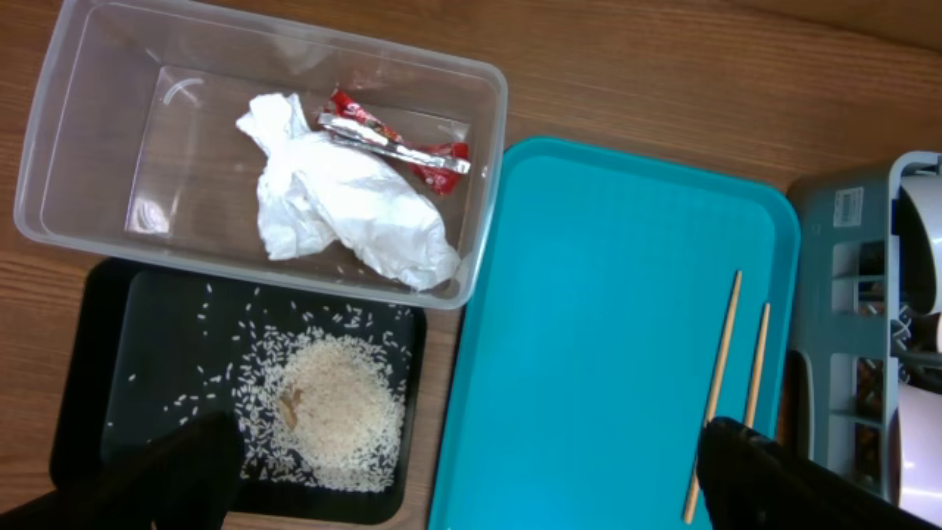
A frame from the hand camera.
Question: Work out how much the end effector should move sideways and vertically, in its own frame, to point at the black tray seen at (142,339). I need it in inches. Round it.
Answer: Go 11 in to the left and 6 in down.

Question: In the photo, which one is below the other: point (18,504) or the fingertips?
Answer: In the photo, point (18,504) is below the fingertips.

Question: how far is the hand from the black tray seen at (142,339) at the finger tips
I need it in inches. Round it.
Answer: Looks like 17 in.

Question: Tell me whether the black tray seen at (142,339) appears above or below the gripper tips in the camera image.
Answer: The black tray seen at (142,339) appears above the gripper tips in the camera image.

